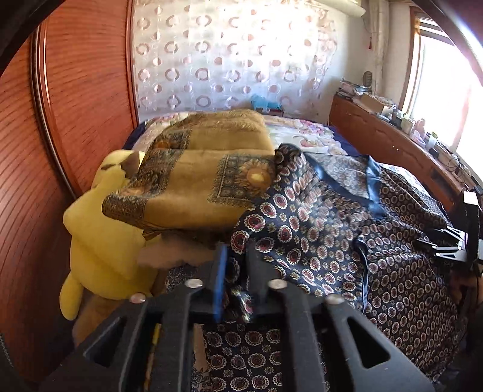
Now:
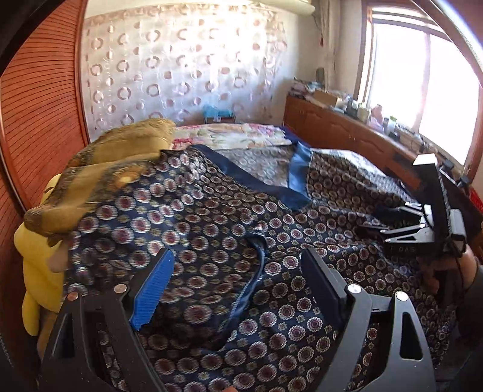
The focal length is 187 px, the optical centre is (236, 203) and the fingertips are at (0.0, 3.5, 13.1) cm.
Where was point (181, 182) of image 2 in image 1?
[306, 181]
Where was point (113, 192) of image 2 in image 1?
[248, 189]
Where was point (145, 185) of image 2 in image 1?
[289, 184]
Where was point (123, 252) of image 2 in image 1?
[282, 251]
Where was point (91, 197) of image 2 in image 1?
[221, 191]
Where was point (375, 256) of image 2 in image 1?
[426, 266]
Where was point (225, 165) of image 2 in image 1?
[318, 170]
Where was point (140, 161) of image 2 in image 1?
[260, 158]
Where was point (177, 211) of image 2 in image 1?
[312, 209]
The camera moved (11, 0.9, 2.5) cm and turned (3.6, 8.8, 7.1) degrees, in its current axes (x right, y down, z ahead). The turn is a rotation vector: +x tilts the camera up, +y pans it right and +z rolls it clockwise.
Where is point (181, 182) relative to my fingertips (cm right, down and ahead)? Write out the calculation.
Same point in image 1: (306, 181)
Lens distortion: small
Corrected for the turn = (306, 181) rotated by (-3.6, -8.8, -7.1) degrees = (272, 187)
Disparity in x = 272 - 181 = 91 px
Pixels from centre = 272 - 236 = 36 px
Depth = (focal length · move right - pixels from centre · move ahead) / disparity = (187 · 11 - 36 · 2.5) / 91 = (2057 - 90) / 91 = 1967 / 91 = 21.6 cm
Right of the camera ≈ -6.5 cm
Down from the camera ≈ -2.5 cm
From the fingertips = (right, down, depth) - fingertips = (-6.5, -2.5, 21.6) - (0.0, 3.5, 13.1) = (-6.5, -6.0, 8.5) cm
If I closed now, would that point be between the fingertips? no
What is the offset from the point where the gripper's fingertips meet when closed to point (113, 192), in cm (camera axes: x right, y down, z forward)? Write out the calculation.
Same point in image 1: (248, 189)
Lens distortion: too large to triangulate
Depth ≈ 15.7 cm
Right of the camera ≈ -12.2 cm
Down from the camera ≈ -1.1 cm
From the fingertips = (right, down, depth) - fingertips = (-12.2, -1.1, 15.7) - (0.0, 3.5, 13.1) = (-12.2, -4.6, 2.6) cm
If I closed now, would that point be between the fingertips? no
